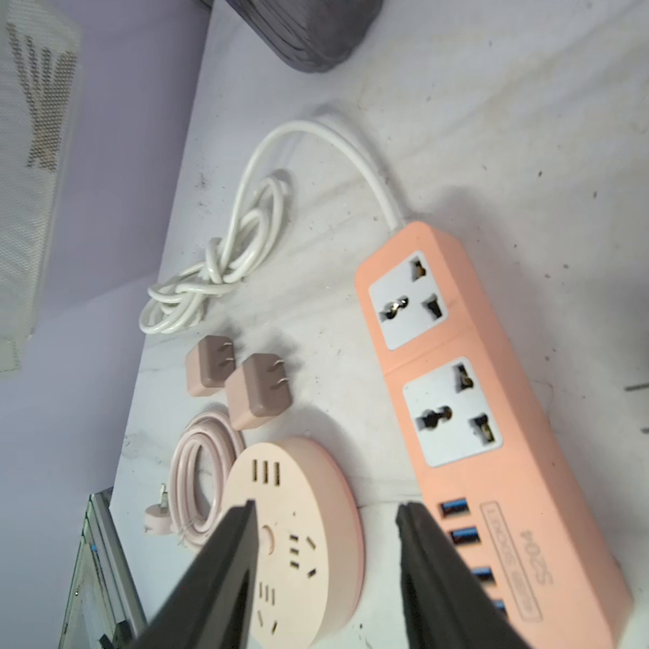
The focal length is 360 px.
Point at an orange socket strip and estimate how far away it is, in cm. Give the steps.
Location: (503, 496)
Opposite edges: (418, 480), (546, 418)
Span in the image = √((546 − 418)² + (480 − 418)²) = 142 px
Physical span ≈ 5.6 cm
Distance = focal length × physical span ÷ span in the image = 360 × 5.6 ÷ 142 = 14.2 cm
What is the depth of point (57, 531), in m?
0.563
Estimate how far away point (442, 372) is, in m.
0.154
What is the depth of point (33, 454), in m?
0.519
